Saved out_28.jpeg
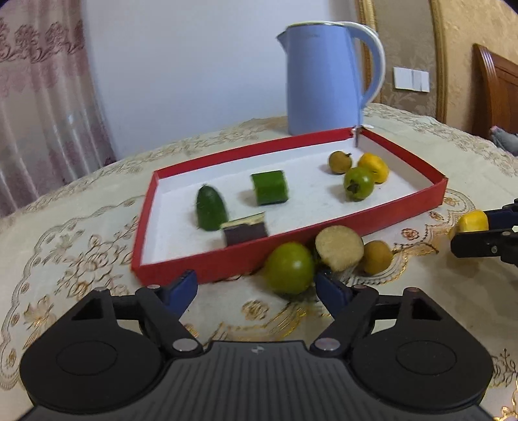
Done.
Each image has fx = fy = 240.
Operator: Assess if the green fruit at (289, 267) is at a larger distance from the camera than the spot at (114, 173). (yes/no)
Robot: No
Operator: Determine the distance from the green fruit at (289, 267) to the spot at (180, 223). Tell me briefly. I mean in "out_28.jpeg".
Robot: My estimate is 14.4 centimetres.
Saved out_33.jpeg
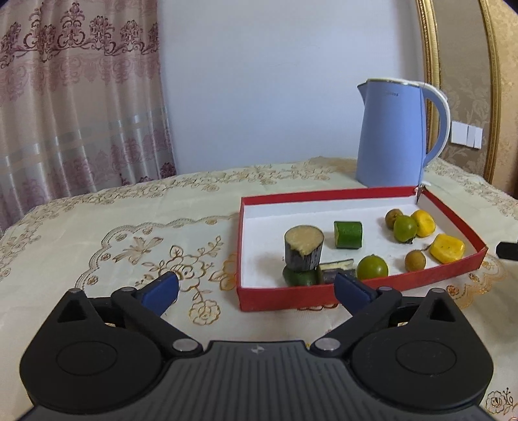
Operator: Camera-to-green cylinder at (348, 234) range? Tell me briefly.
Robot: 27.2 centimetres, roughly.
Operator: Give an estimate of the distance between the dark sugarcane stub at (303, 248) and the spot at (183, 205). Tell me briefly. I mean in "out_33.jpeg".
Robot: That's roughly 28.8 centimetres.
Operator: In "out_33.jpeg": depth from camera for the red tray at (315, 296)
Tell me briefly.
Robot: Estimated at 20.2 centimetres.
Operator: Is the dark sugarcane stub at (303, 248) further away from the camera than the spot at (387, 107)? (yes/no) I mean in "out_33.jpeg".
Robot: No
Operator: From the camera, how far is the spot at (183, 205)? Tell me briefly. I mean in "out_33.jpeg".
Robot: Estimated at 42.6 centimetres.
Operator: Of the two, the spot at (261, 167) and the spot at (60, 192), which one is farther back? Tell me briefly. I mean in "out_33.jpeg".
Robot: The spot at (60, 192).
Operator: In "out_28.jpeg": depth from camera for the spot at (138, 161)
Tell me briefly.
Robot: That's 45.7 centimetres.
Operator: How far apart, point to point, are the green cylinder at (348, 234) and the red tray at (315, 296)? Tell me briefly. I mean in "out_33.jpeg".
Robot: Looks like 10.2 centimetres.
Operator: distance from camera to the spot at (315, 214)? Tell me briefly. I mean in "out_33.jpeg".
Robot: The camera is 36.6 centimetres from the spot at (315, 214).
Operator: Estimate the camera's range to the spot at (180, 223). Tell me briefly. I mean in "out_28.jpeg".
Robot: About 25.0 centimetres.
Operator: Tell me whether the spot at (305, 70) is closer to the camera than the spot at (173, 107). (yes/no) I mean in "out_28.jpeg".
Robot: Yes
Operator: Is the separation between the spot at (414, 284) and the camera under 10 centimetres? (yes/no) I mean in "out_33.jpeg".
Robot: No
